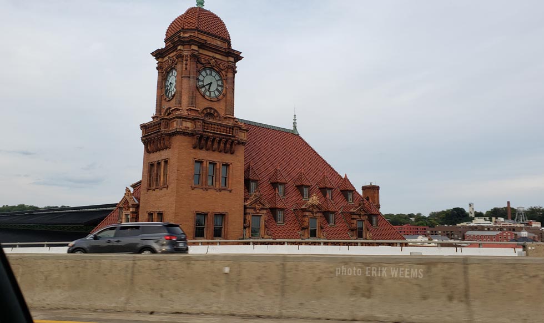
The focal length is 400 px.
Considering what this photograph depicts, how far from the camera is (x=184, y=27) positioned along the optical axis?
35844 millimetres

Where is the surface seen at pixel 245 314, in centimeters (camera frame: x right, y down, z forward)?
(-61, 355, 919)

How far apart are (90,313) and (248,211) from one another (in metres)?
27.2

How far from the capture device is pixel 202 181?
34.2 m

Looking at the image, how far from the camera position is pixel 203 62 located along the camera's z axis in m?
36.0

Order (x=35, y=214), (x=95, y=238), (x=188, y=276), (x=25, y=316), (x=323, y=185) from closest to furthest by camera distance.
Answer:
(x=25, y=316), (x=188, y=276), (x=95, y=238), (x=323, y=185), (x=35, y=214)

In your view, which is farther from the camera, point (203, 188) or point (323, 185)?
point (323, 185)

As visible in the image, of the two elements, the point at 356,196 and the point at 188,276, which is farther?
the point at 356,196

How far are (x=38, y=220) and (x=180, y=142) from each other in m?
29.8

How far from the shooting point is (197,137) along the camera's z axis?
33750 mm

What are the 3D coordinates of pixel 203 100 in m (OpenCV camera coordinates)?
(-6.20, -5.50, 35.97)

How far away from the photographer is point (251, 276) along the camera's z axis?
31.0 ft

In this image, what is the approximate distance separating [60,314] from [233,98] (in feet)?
98.5

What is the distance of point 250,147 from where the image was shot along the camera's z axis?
1742 inches

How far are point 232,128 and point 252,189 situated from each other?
6.68 metres

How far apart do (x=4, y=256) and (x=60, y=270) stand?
1024cm

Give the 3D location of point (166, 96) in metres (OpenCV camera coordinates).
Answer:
(-9.89, -6.10, 37.19)

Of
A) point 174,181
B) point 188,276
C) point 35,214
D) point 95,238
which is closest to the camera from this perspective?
point 188,276

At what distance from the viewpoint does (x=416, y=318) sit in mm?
8414

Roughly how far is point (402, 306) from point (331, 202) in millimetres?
36754

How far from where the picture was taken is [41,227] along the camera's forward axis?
4819cm

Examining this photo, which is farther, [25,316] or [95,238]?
[95,238]

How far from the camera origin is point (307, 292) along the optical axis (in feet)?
29.9
